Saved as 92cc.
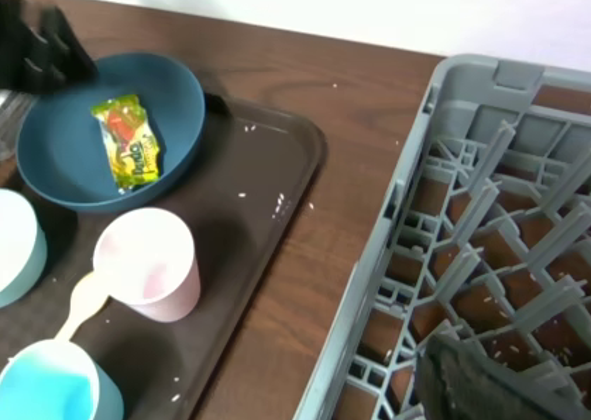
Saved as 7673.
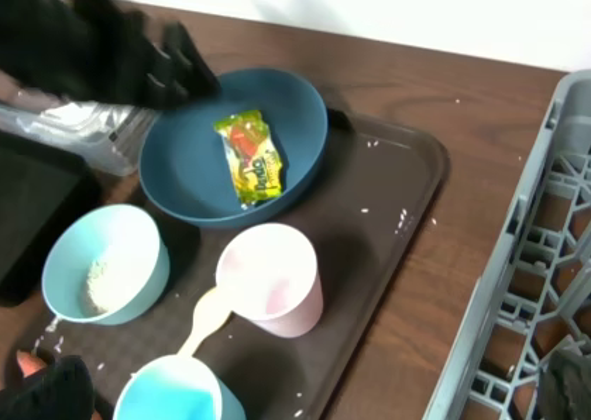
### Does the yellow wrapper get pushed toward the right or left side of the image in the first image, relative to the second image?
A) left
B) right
A

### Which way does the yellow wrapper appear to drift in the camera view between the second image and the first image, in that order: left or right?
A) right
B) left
B

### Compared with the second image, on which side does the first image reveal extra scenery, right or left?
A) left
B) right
B

